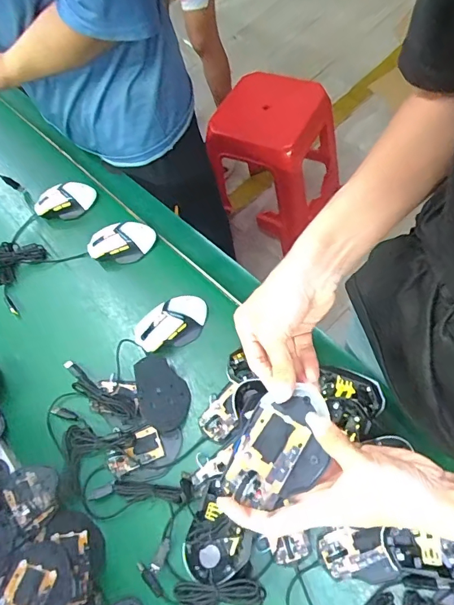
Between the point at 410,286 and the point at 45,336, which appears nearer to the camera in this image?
the point at 410,286

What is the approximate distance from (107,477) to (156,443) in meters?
0.084

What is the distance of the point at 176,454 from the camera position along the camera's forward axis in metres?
0.590

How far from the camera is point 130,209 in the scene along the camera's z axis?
795mm

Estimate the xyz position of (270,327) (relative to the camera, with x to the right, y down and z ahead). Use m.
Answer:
(0.038, 0.022, 0.369)

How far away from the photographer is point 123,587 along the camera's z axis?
0.527m

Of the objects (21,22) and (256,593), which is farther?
(21,22)

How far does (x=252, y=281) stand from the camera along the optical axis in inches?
26.46

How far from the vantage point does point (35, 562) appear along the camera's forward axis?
1.589ft

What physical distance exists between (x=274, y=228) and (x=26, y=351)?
934 mm

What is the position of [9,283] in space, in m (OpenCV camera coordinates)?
(-0.388, -0.035, 0.763)

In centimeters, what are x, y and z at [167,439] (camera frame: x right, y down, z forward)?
(-8.3, 19.2, 59.8)

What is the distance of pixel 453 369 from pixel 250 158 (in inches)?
41.35

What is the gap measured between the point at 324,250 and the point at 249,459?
185 millimetres

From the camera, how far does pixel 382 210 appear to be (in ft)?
1.216

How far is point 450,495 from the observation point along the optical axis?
303 mm

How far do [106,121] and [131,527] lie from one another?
654 millimetres

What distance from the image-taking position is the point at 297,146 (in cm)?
117.0

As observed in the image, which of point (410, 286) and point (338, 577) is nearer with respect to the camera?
point (410, 286)

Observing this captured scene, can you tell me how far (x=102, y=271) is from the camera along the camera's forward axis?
2.497ft

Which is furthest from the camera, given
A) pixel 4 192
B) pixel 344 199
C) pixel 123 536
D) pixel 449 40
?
pixel 4 192

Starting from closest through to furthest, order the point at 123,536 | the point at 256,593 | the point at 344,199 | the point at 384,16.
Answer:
the point at 344,199
the point at 256,593
the point at 123,536
the point at 384,16

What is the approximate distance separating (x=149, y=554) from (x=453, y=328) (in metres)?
0.454
